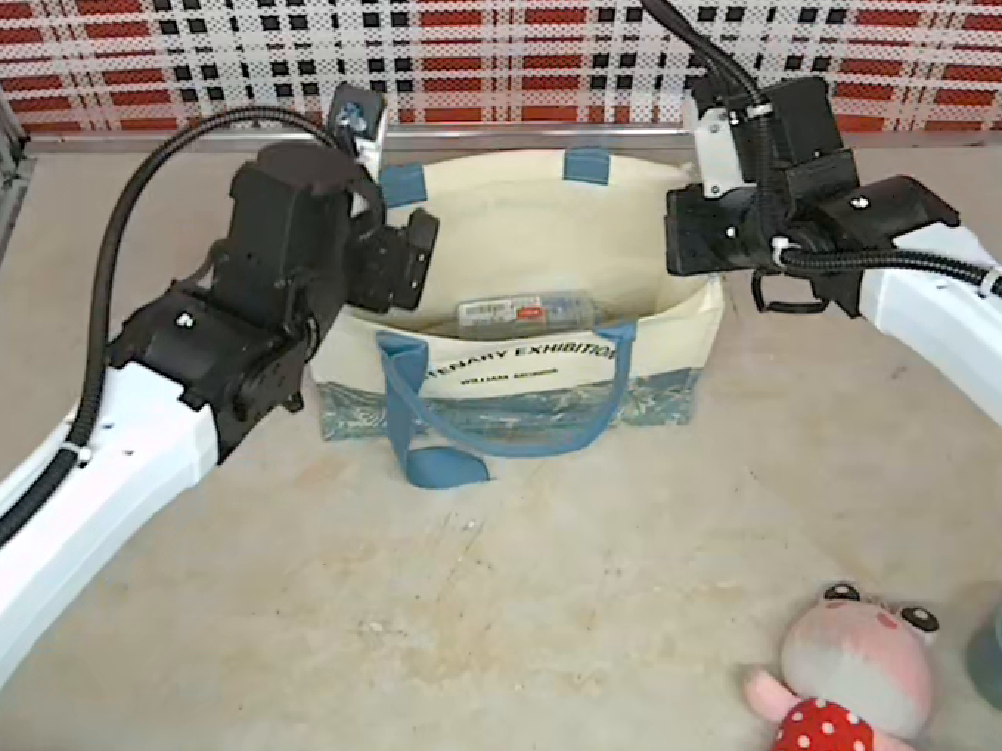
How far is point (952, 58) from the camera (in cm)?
120.3
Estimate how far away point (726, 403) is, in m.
1.016
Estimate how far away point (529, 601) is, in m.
0.901
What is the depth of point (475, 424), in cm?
100.3
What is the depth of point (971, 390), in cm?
56.8
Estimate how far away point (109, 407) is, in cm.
52.1
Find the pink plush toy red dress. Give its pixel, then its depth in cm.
(849, 695), 78.6 cm
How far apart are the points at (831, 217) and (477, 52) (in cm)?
65.3
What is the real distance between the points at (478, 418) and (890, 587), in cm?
37.8
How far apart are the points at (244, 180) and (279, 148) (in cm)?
4.2
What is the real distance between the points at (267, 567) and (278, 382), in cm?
40.0
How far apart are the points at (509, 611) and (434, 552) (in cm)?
8.0
